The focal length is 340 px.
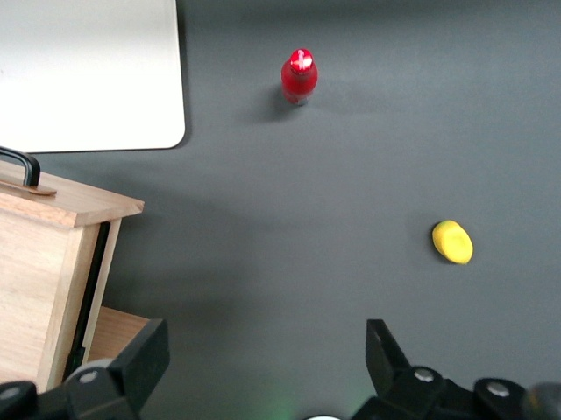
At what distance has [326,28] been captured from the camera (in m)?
0.567

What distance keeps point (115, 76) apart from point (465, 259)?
2.227ft

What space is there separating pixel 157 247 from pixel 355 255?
0.367 metres

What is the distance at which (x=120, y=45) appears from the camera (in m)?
0.568

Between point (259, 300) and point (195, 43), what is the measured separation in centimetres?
47.3

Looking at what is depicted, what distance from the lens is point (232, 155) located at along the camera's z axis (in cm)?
59.9

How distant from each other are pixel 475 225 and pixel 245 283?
0.438 meters

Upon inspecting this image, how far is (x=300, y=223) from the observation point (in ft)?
2.025

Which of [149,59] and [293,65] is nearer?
[293,65]

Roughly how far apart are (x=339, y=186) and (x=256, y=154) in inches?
6.27

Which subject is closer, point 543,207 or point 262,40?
point 262,40

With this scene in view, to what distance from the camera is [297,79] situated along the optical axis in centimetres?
43.5

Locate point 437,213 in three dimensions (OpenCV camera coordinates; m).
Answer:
(0.279, 0.007, 0.614)

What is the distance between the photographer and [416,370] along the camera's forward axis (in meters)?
0.097

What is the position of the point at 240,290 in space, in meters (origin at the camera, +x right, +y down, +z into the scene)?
(-0.083, 0.152, 0.637)

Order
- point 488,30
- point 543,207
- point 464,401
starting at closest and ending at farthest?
point 464,401, point 488,30, point 543,207

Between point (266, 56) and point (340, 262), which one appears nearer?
point (266, 56)

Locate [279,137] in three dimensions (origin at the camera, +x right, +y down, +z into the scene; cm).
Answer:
(-1.0, -12.8, 59.5)

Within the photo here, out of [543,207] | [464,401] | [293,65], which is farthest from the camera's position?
[543,207]

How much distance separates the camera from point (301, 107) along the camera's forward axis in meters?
0.587

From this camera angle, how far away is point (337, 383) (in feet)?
2.180

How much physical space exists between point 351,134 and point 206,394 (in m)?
0.577

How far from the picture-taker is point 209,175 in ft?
1.981
